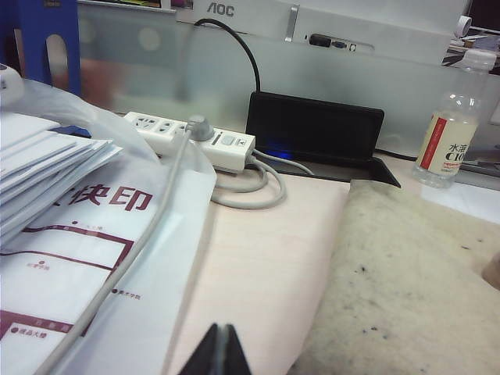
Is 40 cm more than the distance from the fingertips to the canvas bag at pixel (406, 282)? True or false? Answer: true
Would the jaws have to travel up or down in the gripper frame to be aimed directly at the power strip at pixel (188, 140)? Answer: down
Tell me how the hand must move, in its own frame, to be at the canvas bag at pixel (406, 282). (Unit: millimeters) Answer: 129 mm right, 127 mm down and 152 mm forward
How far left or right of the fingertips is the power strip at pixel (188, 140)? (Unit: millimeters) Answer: 86 mm left
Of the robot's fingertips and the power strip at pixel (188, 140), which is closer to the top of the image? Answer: the power strip at pixel (188, 140)
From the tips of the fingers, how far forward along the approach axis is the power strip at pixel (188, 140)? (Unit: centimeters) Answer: 38.1 cm
